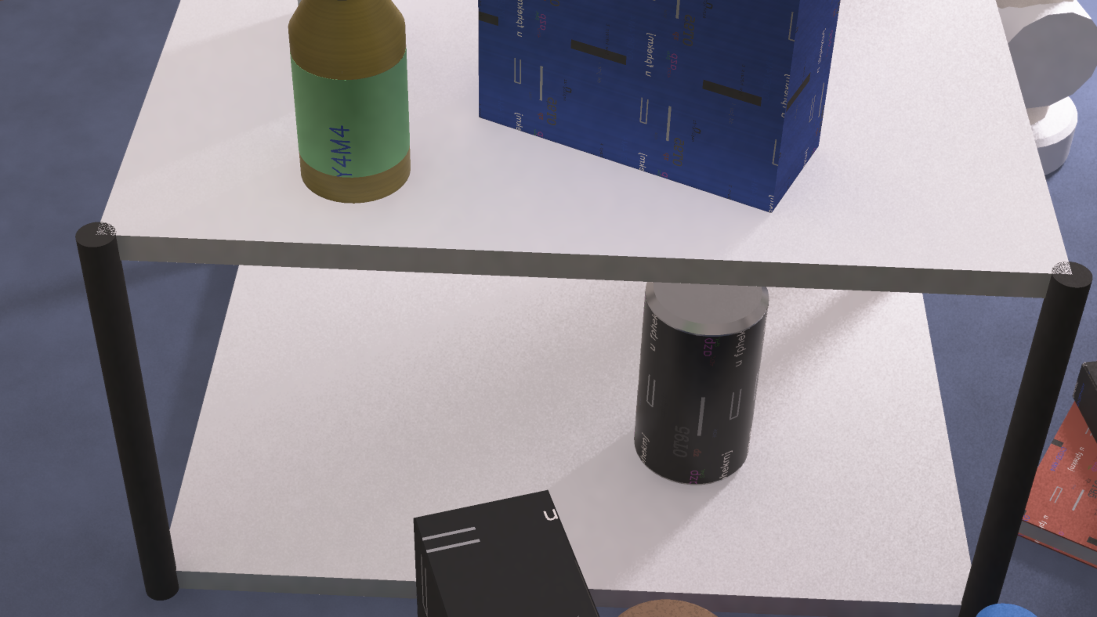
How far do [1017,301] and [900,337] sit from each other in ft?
0.33

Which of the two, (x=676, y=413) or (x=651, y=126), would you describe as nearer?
(x=651, y=126)

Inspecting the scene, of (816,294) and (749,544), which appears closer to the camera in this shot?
(749,544)

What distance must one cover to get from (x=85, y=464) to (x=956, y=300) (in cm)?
55.4

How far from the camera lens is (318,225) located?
811mm

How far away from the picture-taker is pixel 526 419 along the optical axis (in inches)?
41.21

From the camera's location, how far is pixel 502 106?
2.833ft

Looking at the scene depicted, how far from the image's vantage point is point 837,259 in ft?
2.63

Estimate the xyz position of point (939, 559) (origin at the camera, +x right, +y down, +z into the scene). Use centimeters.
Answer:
(21.3, 13.7, 97.3)

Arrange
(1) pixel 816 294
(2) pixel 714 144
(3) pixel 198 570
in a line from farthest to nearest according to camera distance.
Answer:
(1) pixel 816 294
(3) pixel 198 570
(2) pixel 714 144

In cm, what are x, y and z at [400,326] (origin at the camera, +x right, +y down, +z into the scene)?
(-9.2, 1.1, 110.5)

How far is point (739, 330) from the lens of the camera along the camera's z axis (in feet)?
3.06

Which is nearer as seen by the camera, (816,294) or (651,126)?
(651,126)

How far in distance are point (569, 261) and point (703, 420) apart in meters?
0.20

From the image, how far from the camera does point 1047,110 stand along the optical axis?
1.25 metres

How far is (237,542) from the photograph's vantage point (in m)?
0.97

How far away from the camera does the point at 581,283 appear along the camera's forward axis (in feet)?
3.74

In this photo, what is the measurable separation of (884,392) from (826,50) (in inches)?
12.36

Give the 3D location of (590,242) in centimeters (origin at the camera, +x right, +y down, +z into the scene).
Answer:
(1.9, -3.0, 80.6)

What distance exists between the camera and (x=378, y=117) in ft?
2.61

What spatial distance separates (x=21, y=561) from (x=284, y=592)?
0.482 ft

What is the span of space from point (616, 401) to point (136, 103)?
0.47 m

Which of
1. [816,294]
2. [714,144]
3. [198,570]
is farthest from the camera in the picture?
[816,294]
